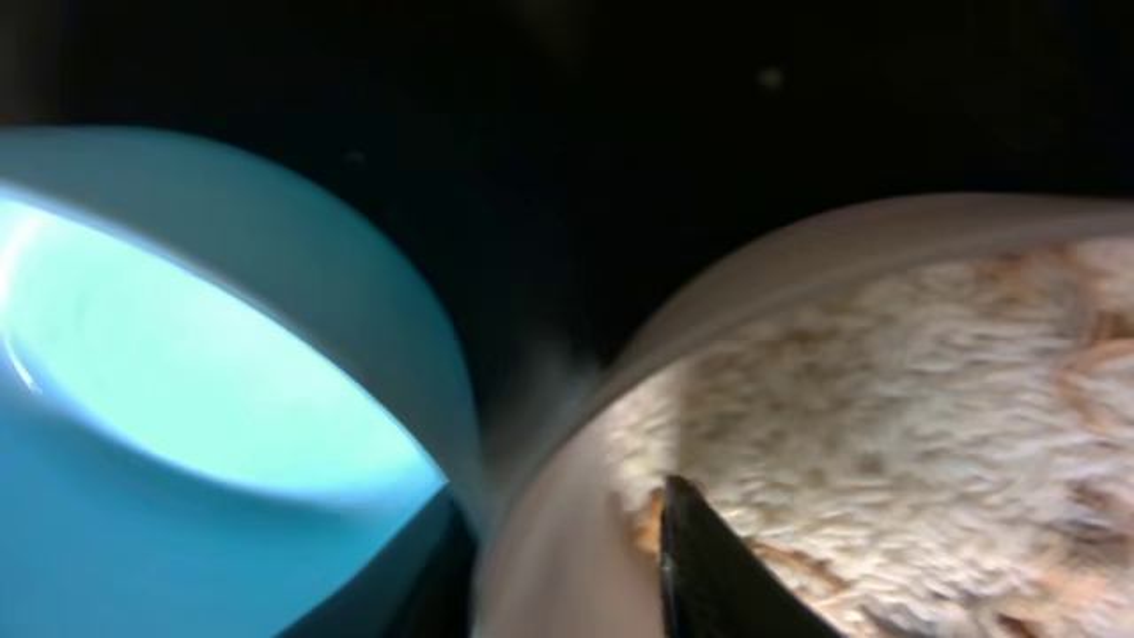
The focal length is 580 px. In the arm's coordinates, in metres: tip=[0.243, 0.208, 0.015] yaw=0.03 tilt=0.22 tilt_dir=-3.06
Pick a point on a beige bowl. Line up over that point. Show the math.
Beige bowl: pixel (585, 442)
Where the gripper would land: (570, 495)
Gap right in the picture ≈ 0.001 m
Gap up in the picture ≈ 0.009 m
Picture right, in the arm's axes = (cos(yaw), sin(yaw)) = (cos(0.03), sin(0.03)) = (1.000, 0.030)
Picture up, in the arm's axes = (-sin(yaw), cos(yaw)) = (-0.030, 1.000)
Move = gap right × picture right + gap up × picture up = 0.001 × (1.000, 0.030) + 0.009 × (-0.030, 1.000) = (0.001, 0.009) m
Target = tip + move = (0.243, 0.208) + (0.001, 0.009) = (0.244, 0.217) m
Distance to move = √(0.001² + 0.009²) = 0.009 m
Already lined up (within 0.02 m)? 0.009 < 0.02, so yes
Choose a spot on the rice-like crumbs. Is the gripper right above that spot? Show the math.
Rice-like crumbs: pixel (886, 408)
Where the gripper would land: (570, 495)
Gap right in the picture ≈ 0.051 m
Gap up in the picture ≈ 0.017 m
Picture right, in the arm's axes = (cos(yaw), sin(yaw)) = (cos(0.03), sin(0.03)) = (1.000, 0.030)
Picture up, in the arm's axes = (-sin(yaw), cos(yaw)) = (-0.030, 1.000)
Move = gap right × picture right + gap up × picture up = 0.051 × (1.000, 0.030) + 0.017 × (-0.030, 1.000) = (0.050, 0.019) m
Target = tip + move = (0.243, 0.208) + (0.050, 0.019) = (0.293, 0.227) m
Distance to move = √(0.050² + 0.019²) = 0.053 m
Lined up (within 0.02 m)? 0.053 ≥ 0.02, so no
